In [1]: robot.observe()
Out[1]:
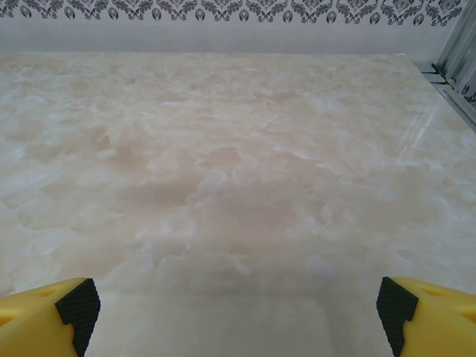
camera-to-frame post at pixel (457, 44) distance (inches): 15.9
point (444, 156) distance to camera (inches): 10.6
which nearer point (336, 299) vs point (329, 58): point (336, 299)
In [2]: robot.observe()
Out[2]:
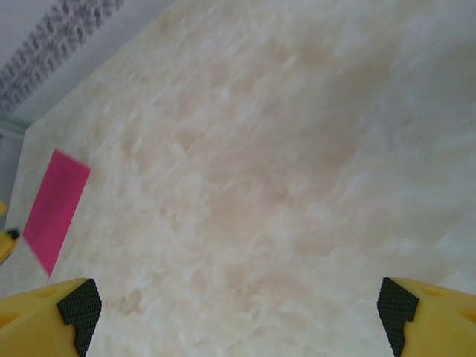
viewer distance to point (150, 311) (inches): 12.2
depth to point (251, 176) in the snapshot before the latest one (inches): 9.7
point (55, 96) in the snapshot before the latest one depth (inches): 12.9
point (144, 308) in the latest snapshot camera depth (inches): 12.5
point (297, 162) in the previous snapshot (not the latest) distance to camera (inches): 10.3
